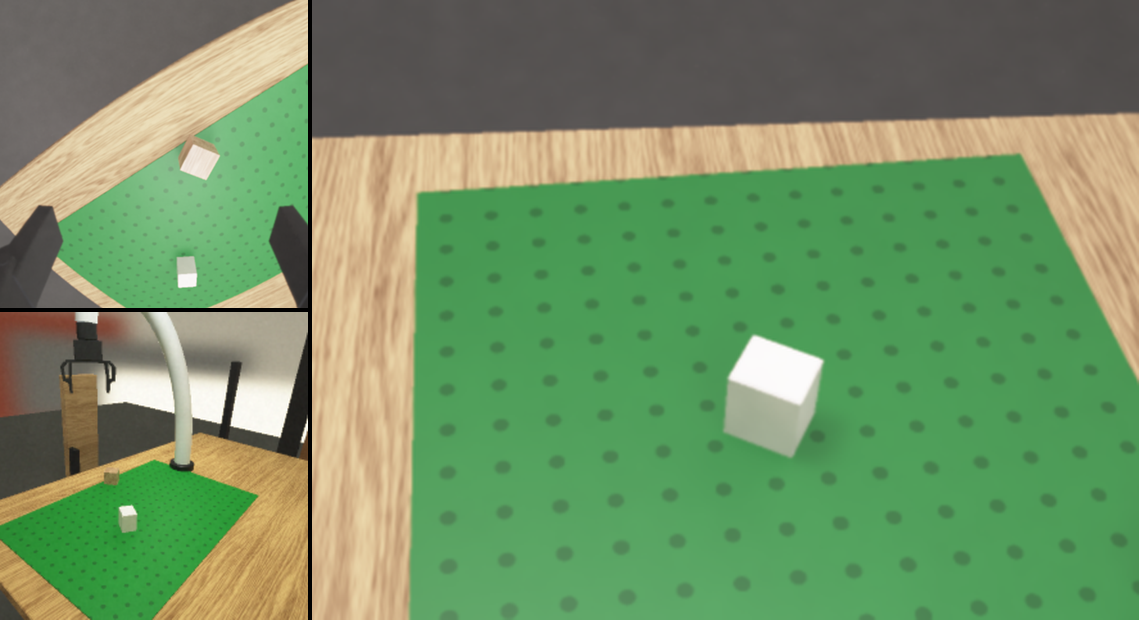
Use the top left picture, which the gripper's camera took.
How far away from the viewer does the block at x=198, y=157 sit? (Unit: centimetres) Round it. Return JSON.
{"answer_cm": 33}
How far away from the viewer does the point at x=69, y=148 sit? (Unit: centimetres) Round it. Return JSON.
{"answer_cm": 38}
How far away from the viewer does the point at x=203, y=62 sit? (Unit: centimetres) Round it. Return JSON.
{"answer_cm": 32}
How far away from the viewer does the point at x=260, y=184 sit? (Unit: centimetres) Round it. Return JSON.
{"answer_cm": 40}
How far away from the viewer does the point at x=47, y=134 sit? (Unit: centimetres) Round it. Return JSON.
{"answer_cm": 124}
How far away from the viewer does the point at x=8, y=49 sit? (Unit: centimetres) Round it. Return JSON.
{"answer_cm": 106}
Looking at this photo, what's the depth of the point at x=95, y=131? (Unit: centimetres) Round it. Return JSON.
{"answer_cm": 37}
